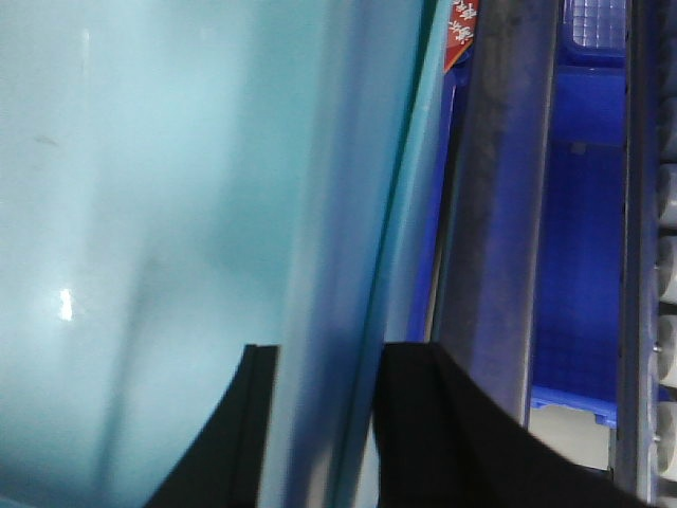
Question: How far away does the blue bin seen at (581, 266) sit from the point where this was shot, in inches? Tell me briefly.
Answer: The camera is 31.0 inches from the blue bin seen at (581, 266).

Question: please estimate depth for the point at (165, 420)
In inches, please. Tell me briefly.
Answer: 7.3 inches, roughly.

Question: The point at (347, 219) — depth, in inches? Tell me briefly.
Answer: 3.7 inches, roughly.

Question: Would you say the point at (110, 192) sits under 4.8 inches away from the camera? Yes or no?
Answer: no

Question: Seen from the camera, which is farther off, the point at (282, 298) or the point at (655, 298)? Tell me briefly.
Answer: Looks like the point at (655, 298).

